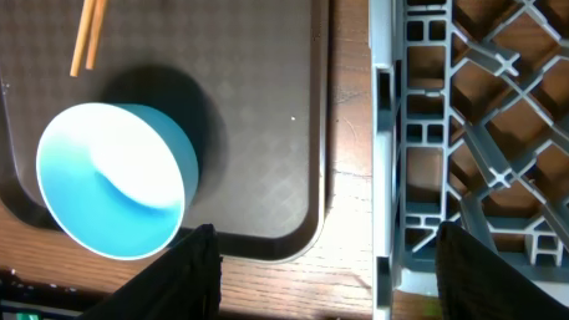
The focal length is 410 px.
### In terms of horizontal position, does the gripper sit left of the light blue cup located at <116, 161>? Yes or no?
No.

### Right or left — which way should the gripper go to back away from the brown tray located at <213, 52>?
right

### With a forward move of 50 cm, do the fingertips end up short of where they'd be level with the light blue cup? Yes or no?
No.

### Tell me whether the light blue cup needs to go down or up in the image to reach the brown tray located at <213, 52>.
up

